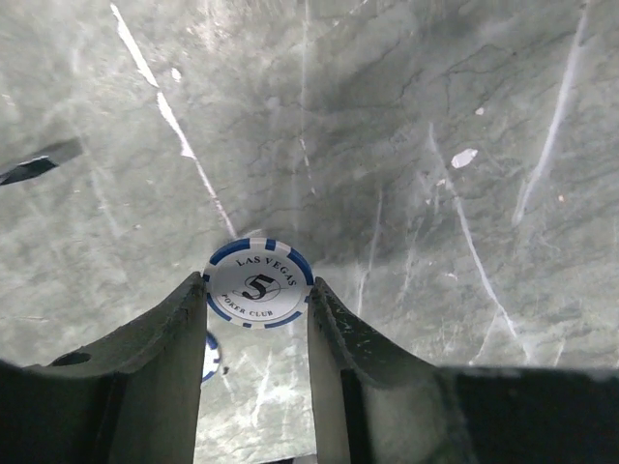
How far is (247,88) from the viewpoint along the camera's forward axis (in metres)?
0.131

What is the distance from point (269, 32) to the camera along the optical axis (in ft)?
0.404

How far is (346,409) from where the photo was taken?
66 mm

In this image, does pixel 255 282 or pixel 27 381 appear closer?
pixel 27 381

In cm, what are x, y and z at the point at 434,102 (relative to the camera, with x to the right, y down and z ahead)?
(3.9, -4.0, 13.3)

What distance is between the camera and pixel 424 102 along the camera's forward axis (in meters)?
0.133

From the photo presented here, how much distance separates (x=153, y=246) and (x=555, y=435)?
0.150 metres

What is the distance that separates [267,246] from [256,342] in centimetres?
6.4

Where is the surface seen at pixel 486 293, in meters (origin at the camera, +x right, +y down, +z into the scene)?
(0.069, 0.024, 0.168)

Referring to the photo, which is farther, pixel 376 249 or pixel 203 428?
pixel 203 428

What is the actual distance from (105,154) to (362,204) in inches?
3.61

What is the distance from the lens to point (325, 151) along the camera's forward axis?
14.1 centimetres

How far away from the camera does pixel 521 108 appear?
134mm

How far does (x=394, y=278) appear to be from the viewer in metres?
0.165

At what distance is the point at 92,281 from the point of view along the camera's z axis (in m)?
0.167

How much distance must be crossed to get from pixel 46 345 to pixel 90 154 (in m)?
0.103

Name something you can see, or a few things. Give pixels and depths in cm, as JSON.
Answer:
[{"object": "white poker chip", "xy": [258, 283], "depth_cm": 14.4}]

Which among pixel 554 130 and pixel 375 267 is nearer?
pixel 554 130
